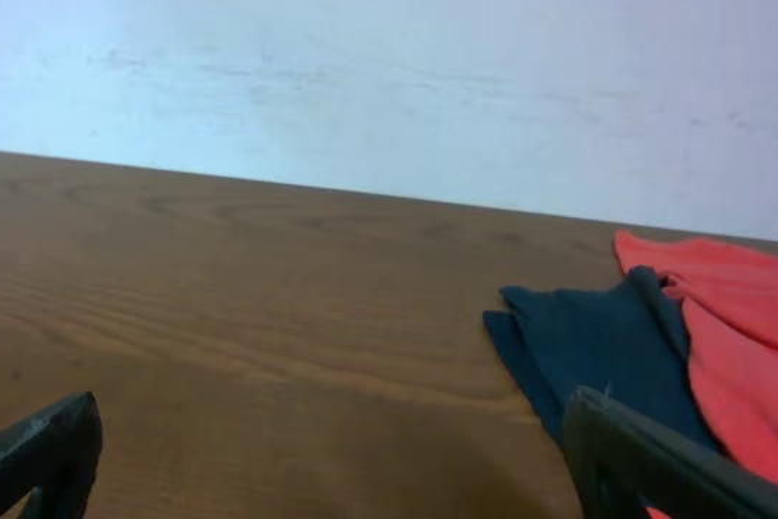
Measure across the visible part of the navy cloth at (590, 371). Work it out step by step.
True size ≈ 12.7 cm
Opposite edges: (517, 383), (687, 357)
Apparent size = √((687 − 517)² + (383 − 357)²) = 172 px
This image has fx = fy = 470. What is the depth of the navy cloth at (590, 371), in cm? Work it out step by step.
Distance = focal length × true size / apparent size = 470 × 12.7 / 172 = 34.7 cm
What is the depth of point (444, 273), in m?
0.450
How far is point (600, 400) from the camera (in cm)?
8.5
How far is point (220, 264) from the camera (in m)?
0.446
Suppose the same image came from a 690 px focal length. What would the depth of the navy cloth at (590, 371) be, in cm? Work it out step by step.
Distance = focal length × true size / apparent size = 690 × 12.7 / 172 = 50.9 cm
